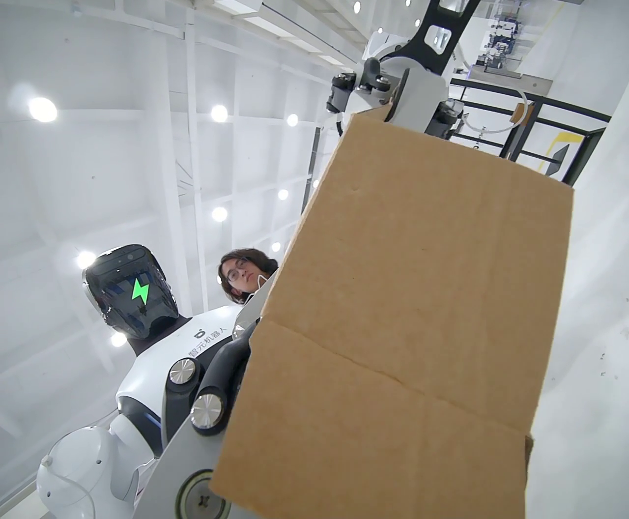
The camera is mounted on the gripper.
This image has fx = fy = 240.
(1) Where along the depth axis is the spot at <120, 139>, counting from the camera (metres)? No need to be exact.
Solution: ~2.65m.
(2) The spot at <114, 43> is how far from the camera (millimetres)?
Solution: ~2222mm.
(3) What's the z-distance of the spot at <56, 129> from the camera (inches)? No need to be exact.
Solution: ~87in.
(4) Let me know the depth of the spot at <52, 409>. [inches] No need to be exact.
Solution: ~124in.
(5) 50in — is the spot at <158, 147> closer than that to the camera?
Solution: No.
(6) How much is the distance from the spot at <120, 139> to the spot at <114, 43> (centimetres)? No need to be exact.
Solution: ~96cm.
